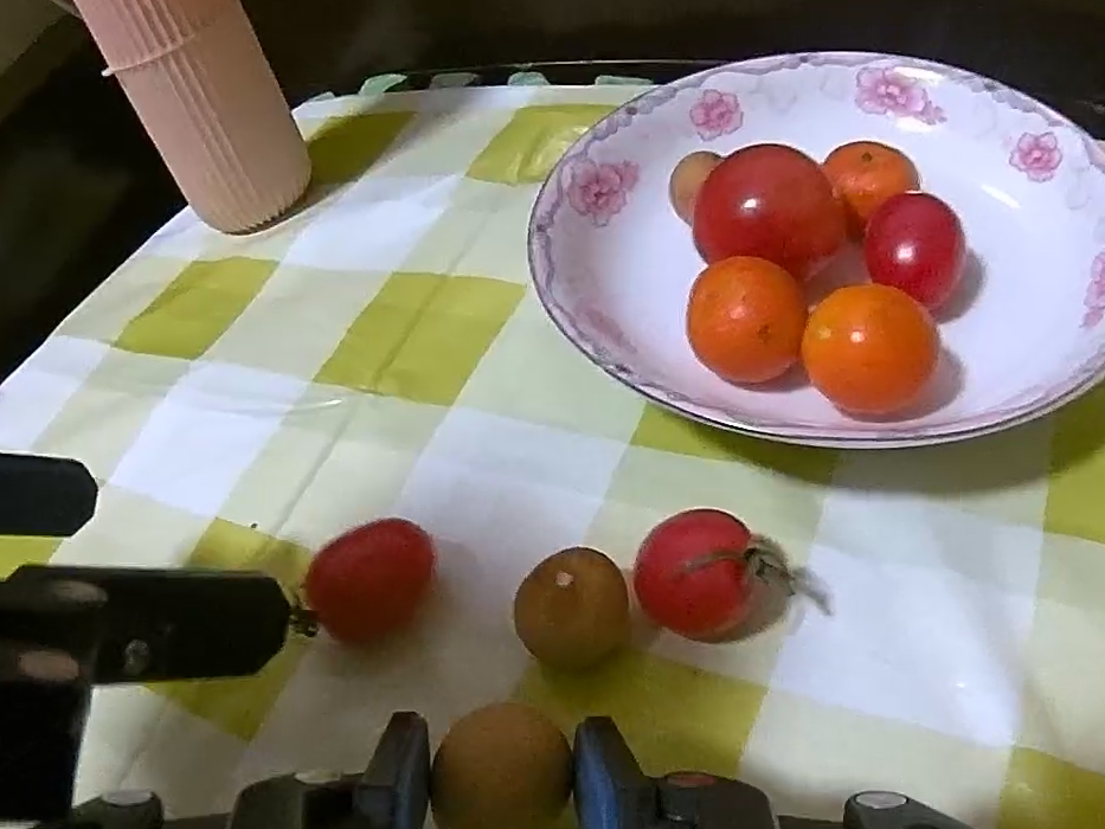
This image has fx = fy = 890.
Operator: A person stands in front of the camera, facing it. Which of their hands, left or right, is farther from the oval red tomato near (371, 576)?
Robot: Left
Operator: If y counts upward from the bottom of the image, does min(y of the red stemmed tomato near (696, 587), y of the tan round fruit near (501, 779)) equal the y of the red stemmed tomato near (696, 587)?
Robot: No
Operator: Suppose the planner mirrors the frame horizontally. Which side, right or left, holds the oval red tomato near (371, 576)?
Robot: Right
